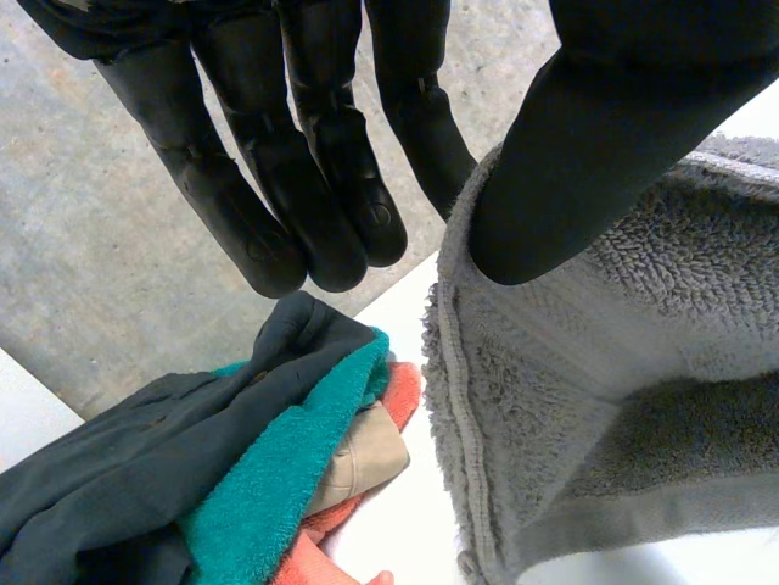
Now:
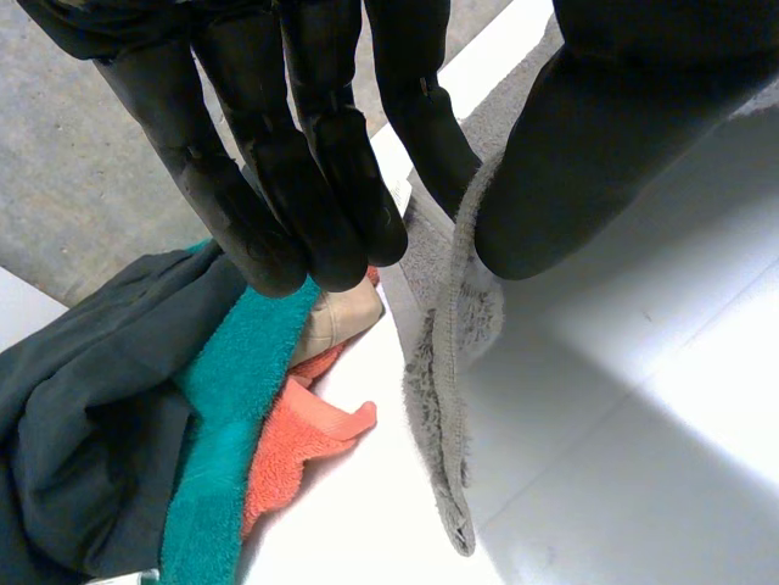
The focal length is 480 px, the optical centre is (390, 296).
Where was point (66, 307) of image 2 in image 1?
[81, 420]
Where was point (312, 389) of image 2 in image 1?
[323, 546]
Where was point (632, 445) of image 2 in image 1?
out of view
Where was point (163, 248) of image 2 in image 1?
[190, 367]
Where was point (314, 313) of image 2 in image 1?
[336, 459]
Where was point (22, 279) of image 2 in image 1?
[46, 387]
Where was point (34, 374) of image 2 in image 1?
[33, 503]
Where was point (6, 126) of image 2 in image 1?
[70, 244]
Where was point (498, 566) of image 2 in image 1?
out of view
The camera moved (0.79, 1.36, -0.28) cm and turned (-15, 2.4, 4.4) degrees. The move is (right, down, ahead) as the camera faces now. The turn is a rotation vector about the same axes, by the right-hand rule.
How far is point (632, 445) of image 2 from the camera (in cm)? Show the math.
In image 1: out of view, so can't triangulate
Estimated depth ≈ 17.7 cm
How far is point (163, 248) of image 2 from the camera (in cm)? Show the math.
In image 1: (190, 367)
Lens distortion: small
Corrected for the turn = (190, 367) rotated by (15, -2.4, -4.4) degrees = (169, 257)
Shift in y = 257 - 248 = 9 px, too small to triangulate
Estimated depth ≈ 62.7 cm
